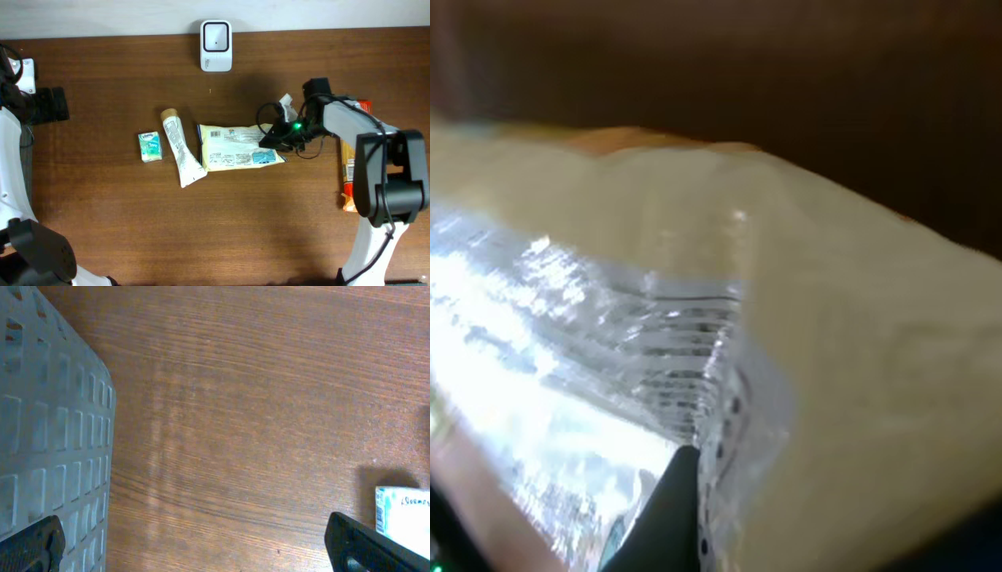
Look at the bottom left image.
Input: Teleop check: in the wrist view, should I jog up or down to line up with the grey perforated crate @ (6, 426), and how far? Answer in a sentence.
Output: The TCP, moving up or down in the tool frame to center on the grey perforated crate @ (6, 426), needs to go 2.4 cm up.
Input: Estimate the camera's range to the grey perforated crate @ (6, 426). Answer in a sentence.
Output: From the lens, the grey perforated crate @ (6, 426) is about 11.7 cm away.
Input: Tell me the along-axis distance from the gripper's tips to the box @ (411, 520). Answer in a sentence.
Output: The gripper's remaining advance to be level with the box @ (411, 520) is 12.1 cm.
